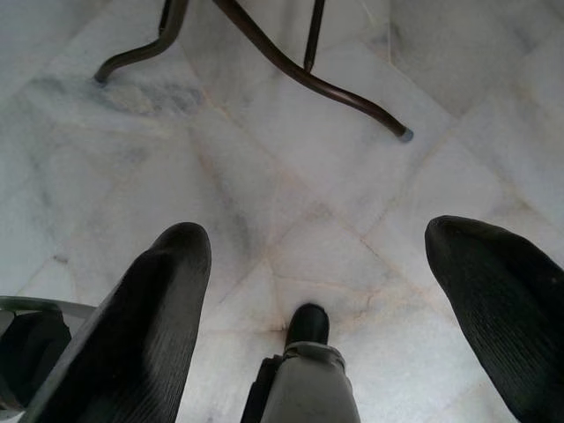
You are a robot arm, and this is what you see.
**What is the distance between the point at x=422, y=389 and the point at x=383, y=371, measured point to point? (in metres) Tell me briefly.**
Estimated: 0.070 m.

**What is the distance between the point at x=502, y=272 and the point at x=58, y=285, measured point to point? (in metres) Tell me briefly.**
Estimated: 0.806 m.

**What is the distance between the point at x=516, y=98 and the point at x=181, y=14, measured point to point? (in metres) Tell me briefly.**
Estimated: 0.622 m.

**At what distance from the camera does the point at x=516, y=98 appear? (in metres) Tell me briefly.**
About 0.678 m from the camera.

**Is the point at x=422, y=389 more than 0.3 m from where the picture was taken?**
yes

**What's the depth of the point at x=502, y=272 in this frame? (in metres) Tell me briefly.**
Looks like 0.069 m.

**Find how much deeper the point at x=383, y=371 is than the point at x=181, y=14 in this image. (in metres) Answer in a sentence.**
It's 0.118 m deeper.

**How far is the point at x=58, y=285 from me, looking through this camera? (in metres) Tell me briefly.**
Estimated at 0.699 m.

